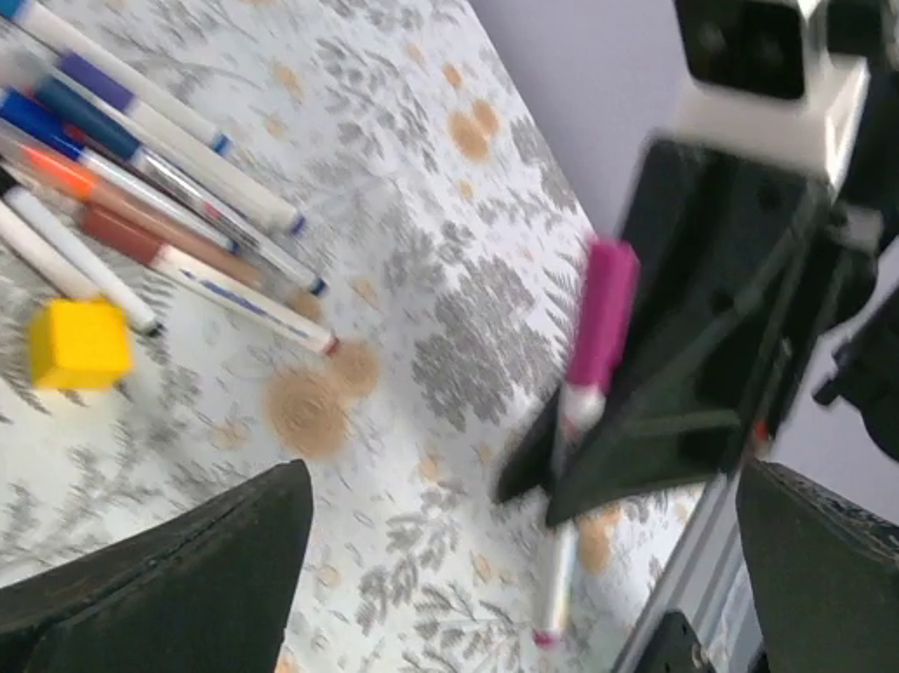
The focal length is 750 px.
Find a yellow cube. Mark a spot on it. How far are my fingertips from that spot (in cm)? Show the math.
Where the fingertips would meet: pixel (524, 479), depth: about 14.9 cm
Yellow cube: pixel (79, 329), depth: about 26.3 cm
Ahead = object depth - fingertip depth = 26.3 - 14.9 = 11.4 cm
Right of the fingertips: about -16.0 cm
Down from the fingertips: about -3.8 cm
Straight-line distance = sqrt(ahead^2 + right^2 + down^2) = sqrt(11.4^2 + (-16.0)^2 + (-3.8)^2) = 20.0 cm
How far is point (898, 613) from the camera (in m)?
0.084
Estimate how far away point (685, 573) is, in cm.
57.5
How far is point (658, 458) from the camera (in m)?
0.234
